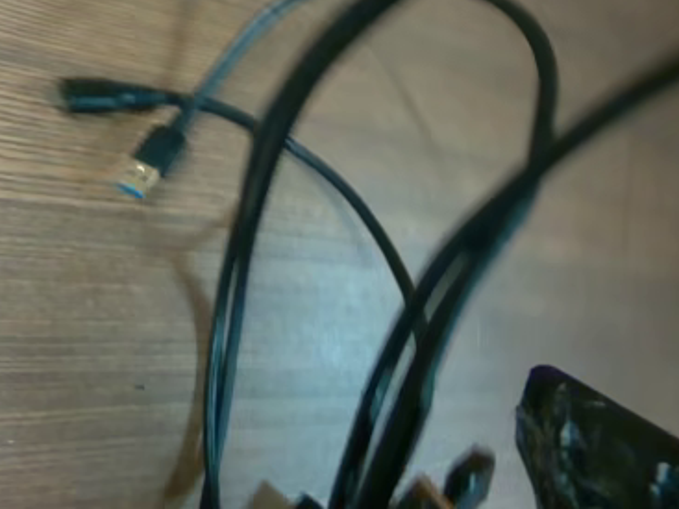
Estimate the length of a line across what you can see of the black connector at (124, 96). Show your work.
Physical size ≈ 4.4 cm
Edge pixels: (60, 96), (165, 96)
Size in the image = 165 - 60 = 105 px
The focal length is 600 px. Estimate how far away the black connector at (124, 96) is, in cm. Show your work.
Depth = focal length * physical size / size in the image = 600 * 4.4 / 105 = 25.1 cm
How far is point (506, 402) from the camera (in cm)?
35.2
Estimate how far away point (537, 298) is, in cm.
37.2
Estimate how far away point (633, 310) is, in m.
0.423
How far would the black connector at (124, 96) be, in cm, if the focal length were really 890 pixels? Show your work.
Depth = focal length * physical size / size in the image = 890 * 4.4 / 105 = 37.3 cm
